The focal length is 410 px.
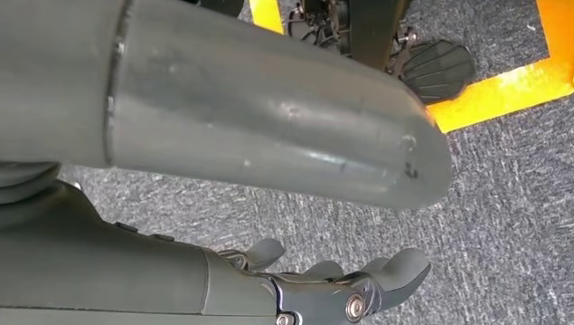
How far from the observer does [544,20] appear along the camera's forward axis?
0.556m

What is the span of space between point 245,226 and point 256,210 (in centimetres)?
4.1

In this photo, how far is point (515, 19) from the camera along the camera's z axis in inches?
22.70

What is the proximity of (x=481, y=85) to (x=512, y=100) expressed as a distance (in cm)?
5.1

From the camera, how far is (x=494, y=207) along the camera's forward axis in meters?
0.570

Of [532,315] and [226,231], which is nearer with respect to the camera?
[532,315]

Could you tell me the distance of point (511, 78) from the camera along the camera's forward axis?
574 mm

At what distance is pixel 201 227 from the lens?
85.0cm

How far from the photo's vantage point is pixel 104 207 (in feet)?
3.307

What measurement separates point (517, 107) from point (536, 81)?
0.043 m

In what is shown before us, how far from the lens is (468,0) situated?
61.4 centimetres

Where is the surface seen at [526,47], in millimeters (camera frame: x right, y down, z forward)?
(351, -169, 567)

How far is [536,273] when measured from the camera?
0.534 meters

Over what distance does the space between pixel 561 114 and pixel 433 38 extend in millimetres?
225

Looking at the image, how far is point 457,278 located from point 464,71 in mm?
317

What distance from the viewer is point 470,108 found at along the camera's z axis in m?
0.602

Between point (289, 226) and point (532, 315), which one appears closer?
point (532, 315)

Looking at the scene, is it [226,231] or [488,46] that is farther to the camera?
[226,231]

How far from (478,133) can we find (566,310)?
0.276 metres

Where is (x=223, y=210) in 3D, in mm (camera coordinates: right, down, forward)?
(-125, 97, 824)

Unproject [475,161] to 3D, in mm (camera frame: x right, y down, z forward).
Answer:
(285, -2, 590)
